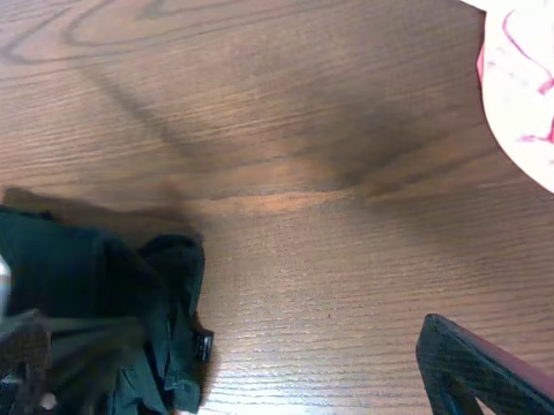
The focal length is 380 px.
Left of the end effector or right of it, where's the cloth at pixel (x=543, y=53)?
My answer: right.
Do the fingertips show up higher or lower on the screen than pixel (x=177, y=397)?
In the image, the fingertips appear higher than pixel (x=177, y=397).
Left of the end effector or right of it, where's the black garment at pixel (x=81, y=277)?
My answer: left.
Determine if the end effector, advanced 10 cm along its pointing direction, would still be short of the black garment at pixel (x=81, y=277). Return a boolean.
True
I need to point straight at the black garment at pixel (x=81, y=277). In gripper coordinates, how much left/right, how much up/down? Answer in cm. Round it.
It's 12 cm left and 9 cm down.
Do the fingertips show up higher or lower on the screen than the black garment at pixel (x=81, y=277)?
The fingertips are lower in the frame.
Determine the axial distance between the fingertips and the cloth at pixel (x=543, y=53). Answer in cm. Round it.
Around 22 cm forward.
